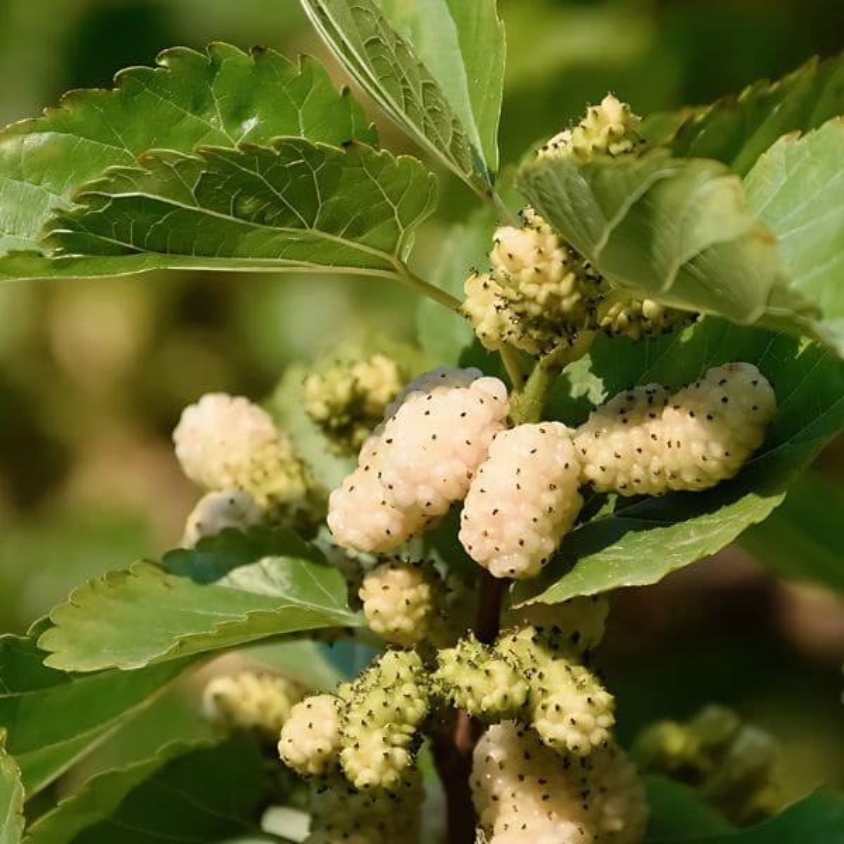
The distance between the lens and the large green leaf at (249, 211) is 29.1cm.
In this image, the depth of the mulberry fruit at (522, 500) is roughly 28.6cm.
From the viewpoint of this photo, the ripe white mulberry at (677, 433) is 28.8cm away.
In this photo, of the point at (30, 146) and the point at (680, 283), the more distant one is the point at (30, 146).
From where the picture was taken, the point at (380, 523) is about 30.0cm away.
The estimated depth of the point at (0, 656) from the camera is 32.2cm.
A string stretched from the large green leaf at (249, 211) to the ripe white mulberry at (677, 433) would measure 5.8cm.
